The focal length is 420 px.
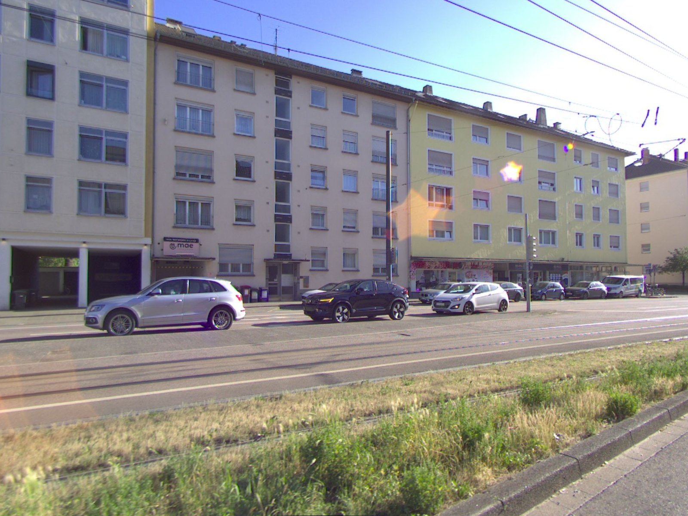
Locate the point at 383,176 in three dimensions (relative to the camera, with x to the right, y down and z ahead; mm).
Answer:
(2996, -5974, 32674)

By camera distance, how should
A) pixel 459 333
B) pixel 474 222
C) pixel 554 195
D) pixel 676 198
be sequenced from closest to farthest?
pixel 459 333
pixel 474 222
pixel 554 195
pixel 676 198

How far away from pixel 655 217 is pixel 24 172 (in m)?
70.8

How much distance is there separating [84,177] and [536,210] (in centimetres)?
3805

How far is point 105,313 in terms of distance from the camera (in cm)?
1138

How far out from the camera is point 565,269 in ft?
143

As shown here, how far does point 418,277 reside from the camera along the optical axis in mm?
40182

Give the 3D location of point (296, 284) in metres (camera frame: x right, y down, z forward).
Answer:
(-3.20, 1.75, 28.48)

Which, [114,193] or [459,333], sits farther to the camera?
[114,193]

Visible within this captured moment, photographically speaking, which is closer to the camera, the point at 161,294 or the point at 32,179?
the point at 161,294

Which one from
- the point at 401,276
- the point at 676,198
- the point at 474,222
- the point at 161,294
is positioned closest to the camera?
the point at 161,294

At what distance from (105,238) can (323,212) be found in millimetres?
13773

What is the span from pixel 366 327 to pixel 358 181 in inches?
831

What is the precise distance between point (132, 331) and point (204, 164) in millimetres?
17548

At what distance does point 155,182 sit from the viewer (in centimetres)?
2408

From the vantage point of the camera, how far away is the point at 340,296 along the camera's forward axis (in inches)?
616

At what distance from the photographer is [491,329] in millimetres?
11478

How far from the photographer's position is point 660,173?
59748 millimetres

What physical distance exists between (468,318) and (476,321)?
64 cm

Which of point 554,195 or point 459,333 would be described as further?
point 554,195

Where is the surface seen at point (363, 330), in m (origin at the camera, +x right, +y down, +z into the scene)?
(0.49, 1.80, 10.87)

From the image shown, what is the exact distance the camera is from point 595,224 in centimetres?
4675

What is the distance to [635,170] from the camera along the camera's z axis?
62707mm
